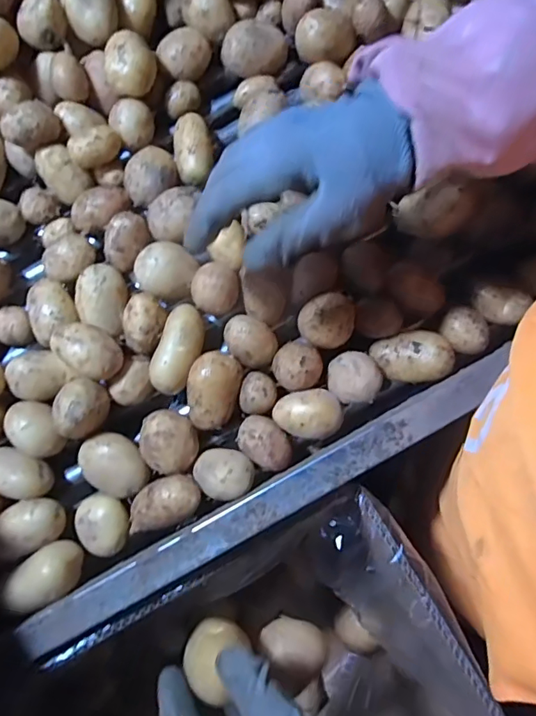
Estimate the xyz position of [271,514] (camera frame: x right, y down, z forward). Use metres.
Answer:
(0.003, 0.114, 0.363)

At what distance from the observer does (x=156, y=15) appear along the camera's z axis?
1.556 ft

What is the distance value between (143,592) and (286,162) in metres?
0.307

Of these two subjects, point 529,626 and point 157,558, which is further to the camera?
point 157,558

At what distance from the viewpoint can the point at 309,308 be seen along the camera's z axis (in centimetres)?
39.9

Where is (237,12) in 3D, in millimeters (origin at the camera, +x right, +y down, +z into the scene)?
(-29, -329, 475)

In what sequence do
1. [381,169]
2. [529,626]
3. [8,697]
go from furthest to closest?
[8,697] → [381,169] → [529,626]

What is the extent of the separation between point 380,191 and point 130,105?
0.910 feet

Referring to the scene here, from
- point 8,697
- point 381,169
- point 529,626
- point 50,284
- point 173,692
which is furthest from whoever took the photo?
point 8,697

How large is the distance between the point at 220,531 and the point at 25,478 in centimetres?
16.1

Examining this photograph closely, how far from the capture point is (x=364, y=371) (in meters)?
0.392

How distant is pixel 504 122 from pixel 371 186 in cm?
7.3

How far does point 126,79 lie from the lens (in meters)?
0.430

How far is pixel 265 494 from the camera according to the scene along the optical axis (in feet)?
1.204

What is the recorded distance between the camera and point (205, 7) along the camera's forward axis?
456mm

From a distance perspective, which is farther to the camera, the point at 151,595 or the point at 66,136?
the point at 66,136

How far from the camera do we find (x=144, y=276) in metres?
0.417

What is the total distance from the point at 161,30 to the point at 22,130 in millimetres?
177

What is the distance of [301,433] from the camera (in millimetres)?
391

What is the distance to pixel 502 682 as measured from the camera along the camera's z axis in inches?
9.27

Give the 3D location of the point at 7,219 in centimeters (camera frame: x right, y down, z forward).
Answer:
(-23.1, -12.2, 44.2)

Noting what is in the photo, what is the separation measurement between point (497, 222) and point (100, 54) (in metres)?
0.384

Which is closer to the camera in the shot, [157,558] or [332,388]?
[157,558]
